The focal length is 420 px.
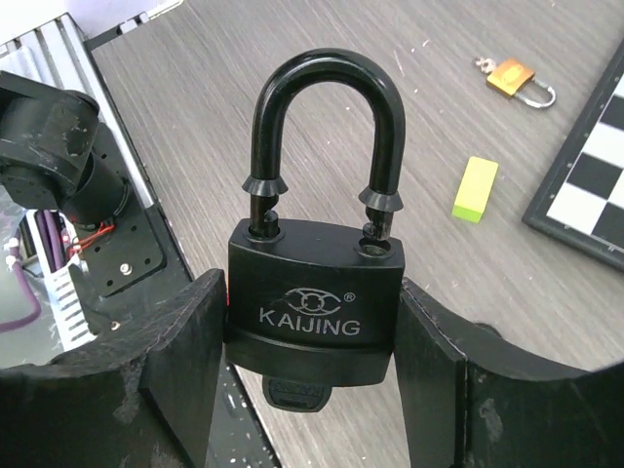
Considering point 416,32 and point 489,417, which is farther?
point 416,32

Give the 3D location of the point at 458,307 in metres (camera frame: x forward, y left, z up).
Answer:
(0.347, -0.122, -0.061)

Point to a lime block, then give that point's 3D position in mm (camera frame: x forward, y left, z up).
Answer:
(475, 189), at (358, -140, 38)

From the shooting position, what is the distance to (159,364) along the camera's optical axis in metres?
0.079

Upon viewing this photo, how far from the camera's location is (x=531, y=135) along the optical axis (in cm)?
39.6

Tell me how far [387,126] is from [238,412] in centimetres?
29.9

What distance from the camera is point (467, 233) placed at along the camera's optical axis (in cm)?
37.0

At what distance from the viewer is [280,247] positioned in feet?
0.418

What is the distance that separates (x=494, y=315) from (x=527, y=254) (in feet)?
0.201

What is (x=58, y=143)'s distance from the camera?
31.0 centimetres

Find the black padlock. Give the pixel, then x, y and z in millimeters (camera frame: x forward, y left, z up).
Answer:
(313, 292), at (125, 0, -17)

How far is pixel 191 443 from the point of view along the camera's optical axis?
99mm

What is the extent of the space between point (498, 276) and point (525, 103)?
0.181 meters

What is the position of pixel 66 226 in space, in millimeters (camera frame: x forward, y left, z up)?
(435, 253, 8)

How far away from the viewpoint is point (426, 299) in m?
0.116

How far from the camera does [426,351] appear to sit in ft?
0.311

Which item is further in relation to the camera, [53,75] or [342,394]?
[53,75]

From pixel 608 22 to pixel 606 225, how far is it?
9.66 inches
